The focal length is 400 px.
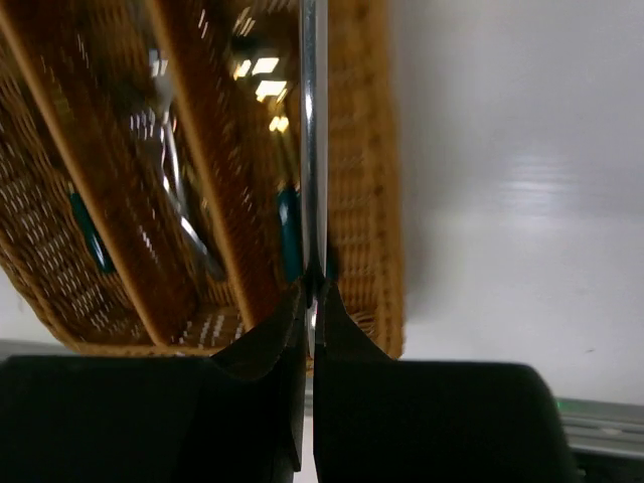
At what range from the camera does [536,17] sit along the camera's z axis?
0.667 ft

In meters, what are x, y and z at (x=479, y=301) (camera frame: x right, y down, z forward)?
(0.116, 0.049, 0.306)

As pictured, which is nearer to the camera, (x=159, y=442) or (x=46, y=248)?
(x=159, y=442)

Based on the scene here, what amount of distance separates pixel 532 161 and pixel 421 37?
0.10 meters

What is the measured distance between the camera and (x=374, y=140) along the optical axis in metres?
0.20

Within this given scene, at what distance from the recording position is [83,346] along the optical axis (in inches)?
13.38

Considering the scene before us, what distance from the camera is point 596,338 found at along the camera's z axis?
0.30 meters

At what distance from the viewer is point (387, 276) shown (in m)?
0.24

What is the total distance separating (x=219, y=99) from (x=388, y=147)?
0.11m

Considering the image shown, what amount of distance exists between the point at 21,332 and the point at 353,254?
41.9 centimetres

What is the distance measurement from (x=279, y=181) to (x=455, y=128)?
119 mm

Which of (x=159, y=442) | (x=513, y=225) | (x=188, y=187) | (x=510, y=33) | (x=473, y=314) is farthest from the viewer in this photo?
(x=473, y=314)

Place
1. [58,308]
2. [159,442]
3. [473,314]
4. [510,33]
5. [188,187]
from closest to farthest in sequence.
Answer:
1. [159,442]
2. [510,33]
3. [188,187]
4. [473,314]
5. [58,308]

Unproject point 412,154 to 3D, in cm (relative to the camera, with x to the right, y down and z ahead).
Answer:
(5.2, -5.4, 25.5)

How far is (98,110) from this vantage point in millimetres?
261

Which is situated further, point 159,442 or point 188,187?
point 188,187

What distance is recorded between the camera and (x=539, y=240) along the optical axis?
0.27m

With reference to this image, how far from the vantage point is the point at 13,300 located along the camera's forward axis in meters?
0.42

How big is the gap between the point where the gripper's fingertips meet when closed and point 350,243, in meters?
0.14

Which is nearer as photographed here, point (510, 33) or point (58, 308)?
point (510, 33)

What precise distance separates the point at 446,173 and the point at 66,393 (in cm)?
25.2

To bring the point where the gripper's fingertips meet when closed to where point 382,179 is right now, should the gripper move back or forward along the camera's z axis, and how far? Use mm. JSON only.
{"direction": "forward", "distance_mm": 62}

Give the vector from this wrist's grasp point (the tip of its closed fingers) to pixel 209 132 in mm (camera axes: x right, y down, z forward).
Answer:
(-66, -82, 85)

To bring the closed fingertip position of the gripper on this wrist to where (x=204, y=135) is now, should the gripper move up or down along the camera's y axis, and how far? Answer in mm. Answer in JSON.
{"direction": "up", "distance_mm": 79}

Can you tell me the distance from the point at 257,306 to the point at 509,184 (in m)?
0.19

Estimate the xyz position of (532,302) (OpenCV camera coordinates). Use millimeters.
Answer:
(153, 48, 297)

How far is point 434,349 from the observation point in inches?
13.51
